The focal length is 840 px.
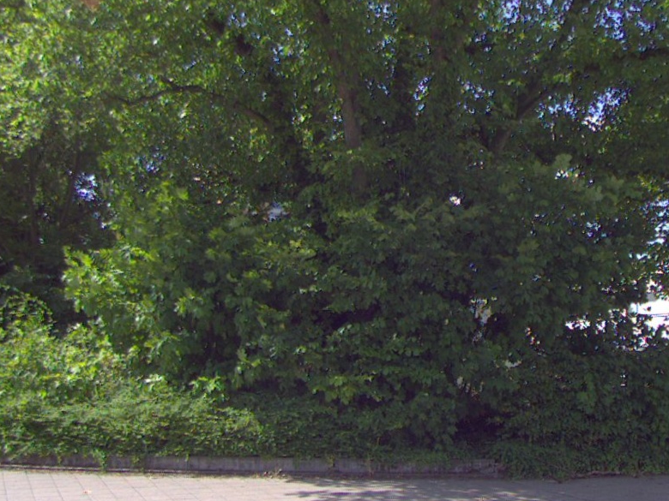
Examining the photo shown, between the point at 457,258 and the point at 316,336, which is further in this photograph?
the point at 316,336

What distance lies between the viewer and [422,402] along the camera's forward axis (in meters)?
12.0

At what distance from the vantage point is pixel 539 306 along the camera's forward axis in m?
12.6

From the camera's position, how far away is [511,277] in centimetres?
1240

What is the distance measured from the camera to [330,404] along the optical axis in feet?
40.4

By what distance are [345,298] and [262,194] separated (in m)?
5.47

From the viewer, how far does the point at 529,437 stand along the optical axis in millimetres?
12281

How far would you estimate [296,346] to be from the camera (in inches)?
483

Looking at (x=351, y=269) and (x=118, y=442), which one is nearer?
(x=118, y=442)

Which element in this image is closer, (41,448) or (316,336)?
(41,448)

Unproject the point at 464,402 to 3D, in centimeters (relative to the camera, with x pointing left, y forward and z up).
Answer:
(-227, 1453, -254)

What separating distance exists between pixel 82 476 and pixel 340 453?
3601 mm

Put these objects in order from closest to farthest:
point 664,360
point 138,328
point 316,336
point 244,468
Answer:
point 244,468 < point 138,328 < point 664,360 < point 316,336

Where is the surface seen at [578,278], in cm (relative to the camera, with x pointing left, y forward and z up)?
(-368, 1277, -42)

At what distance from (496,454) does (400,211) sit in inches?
152

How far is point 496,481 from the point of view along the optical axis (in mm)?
11854

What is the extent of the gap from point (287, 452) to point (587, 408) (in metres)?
4.67

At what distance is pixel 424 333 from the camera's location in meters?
12.5

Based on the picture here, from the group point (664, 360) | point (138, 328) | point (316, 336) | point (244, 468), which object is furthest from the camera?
point (316, 336)

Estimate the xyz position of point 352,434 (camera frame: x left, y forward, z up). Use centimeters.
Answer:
(-25, 1186, -253)

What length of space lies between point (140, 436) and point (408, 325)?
408 centimetres

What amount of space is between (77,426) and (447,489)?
208 inches

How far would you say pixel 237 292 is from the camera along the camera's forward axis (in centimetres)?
1230
